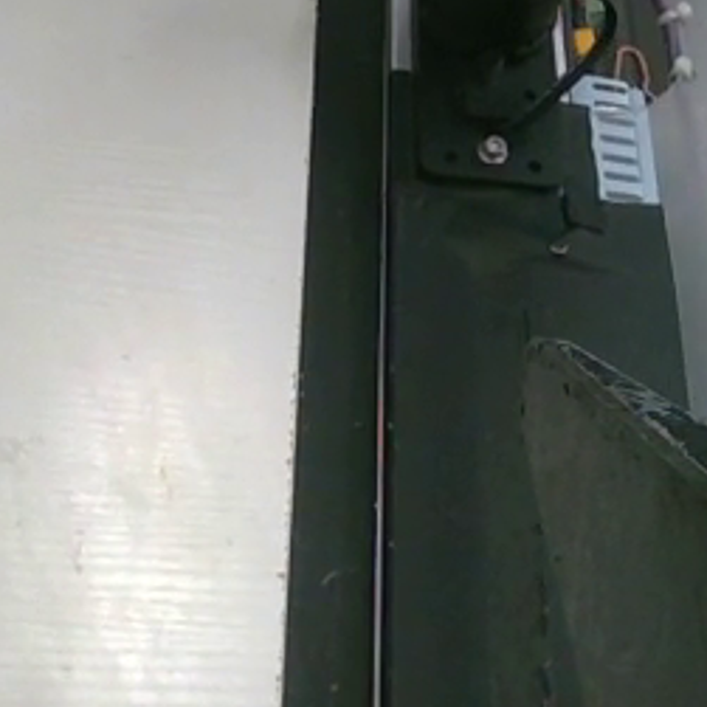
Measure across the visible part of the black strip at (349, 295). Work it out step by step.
Actual size: about 3.3 cm
Edges: (301, 295), (377, 296)
Size in pixels = sqrt((377 - 301)^2 + (296 - 295)^2) = 76 px
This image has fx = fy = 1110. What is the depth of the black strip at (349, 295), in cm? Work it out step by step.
Depth = focal length * actual size / size in pixels = 1110 * 3.3 / 76 = 48.2 cm
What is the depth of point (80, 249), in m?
0.479
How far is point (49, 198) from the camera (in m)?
0.488
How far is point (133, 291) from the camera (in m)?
0.472
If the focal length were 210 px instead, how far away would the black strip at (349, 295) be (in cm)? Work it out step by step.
Depth = focal length * actual size / size in pixels = 210 * 3.3 / 76 = 9.1 cm
